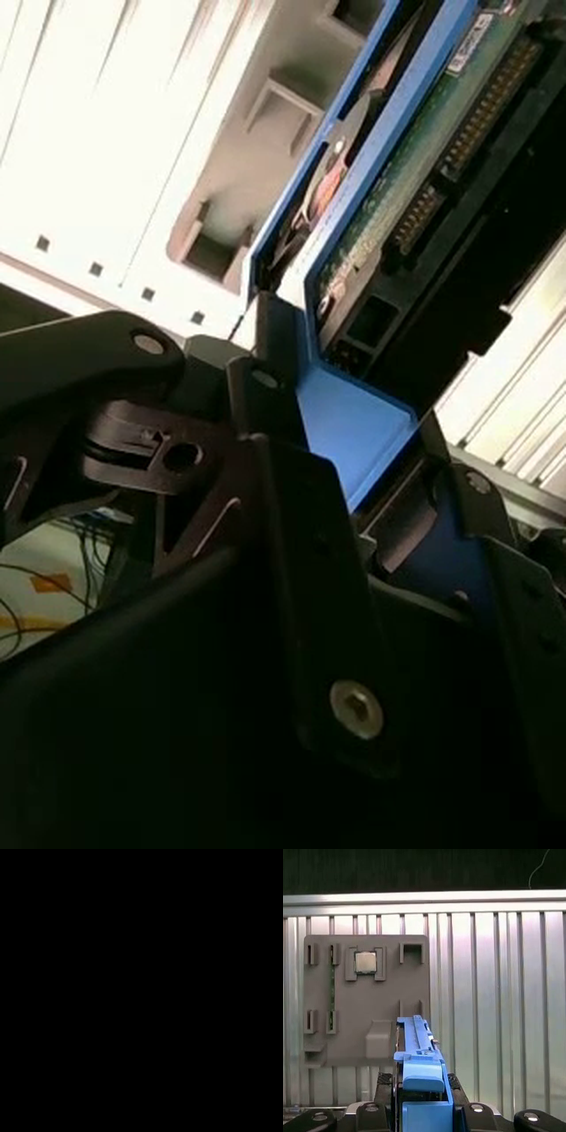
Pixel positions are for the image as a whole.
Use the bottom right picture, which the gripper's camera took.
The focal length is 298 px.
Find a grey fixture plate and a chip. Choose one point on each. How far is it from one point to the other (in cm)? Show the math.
Grey fixture plate: pixel (366, 1002), depth ≈ 48.9 cm
Chip: pixel (366, 962), depth ≈ 47.9 cm
Offset in the image plane ≈ 6.5 cm
Depth offset = 48.9 - 47.9 = 1.0 cm
Total distance = √(offset in the image plane² + depth offset²) = √(6.5² + 1.0²) = 6.6 cm
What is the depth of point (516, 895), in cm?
50.2
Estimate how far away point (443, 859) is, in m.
1.315
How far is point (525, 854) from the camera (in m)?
1.324
